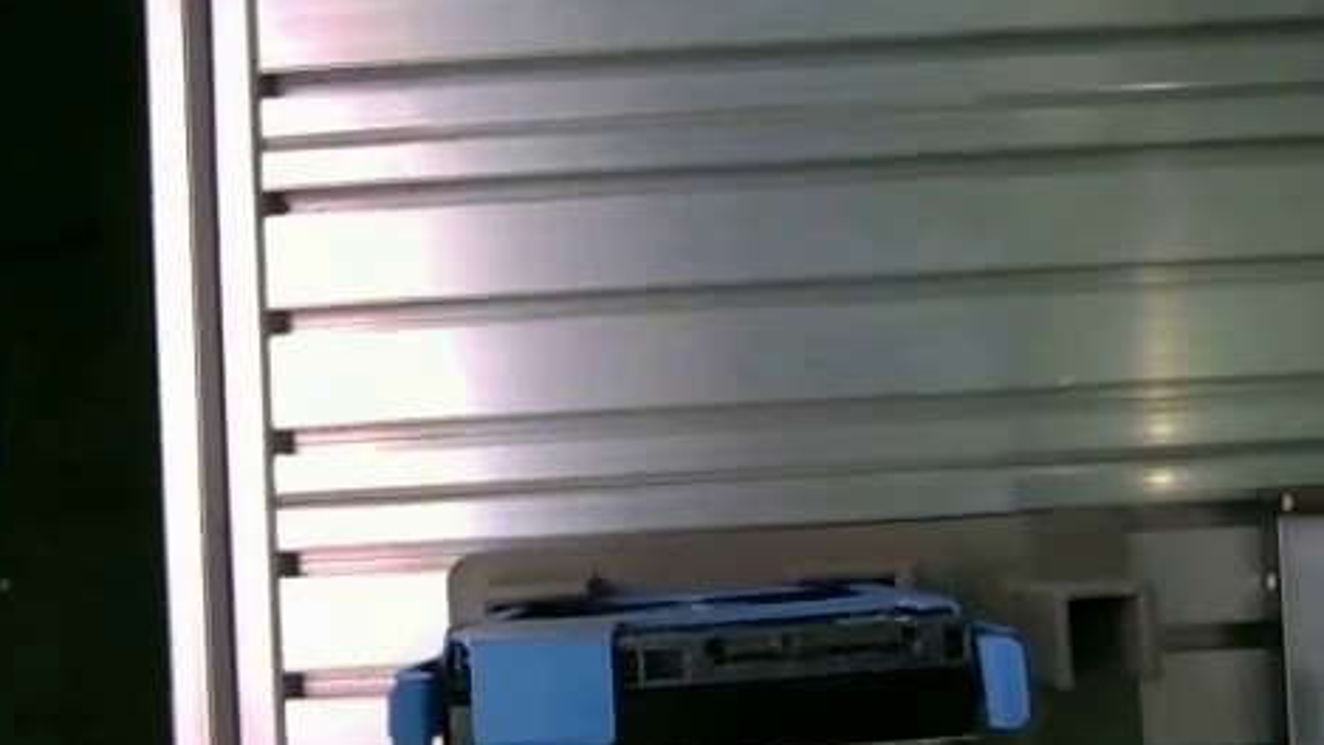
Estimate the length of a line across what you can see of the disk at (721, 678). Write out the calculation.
Physical size ≈ 11.2 cm
Edges: (393, 683), (1025, 674)
Size in pixels = sqrt((1025 - 393)^2 + (683 - 674)^2) = 632 px
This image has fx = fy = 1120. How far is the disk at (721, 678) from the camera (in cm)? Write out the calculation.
Distance from the camera = focal length * physical size / size in pixels = 1120 * 11.2 / 632 = 19.8 cm
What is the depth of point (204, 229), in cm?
36.9
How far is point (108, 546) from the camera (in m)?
1.159
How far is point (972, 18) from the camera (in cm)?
36.7
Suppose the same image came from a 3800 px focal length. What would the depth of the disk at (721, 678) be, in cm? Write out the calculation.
Distance from the camera = focal length * physical size / size in pixels = 3800 * 11.2 / 632 = 67.3 cm
